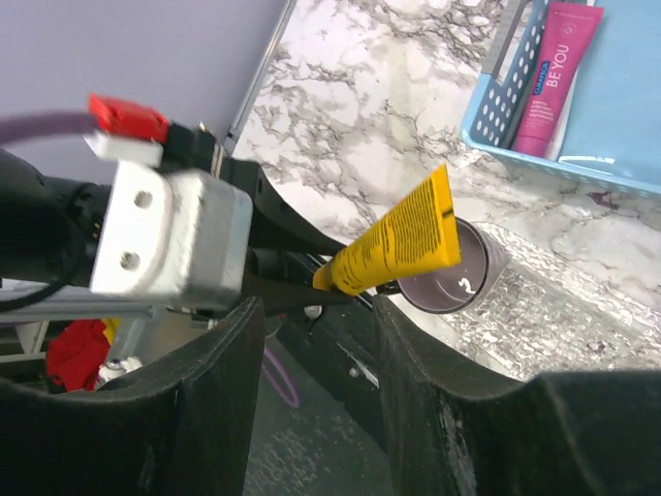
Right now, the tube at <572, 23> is 38.8 centimeters from the gripper tips.
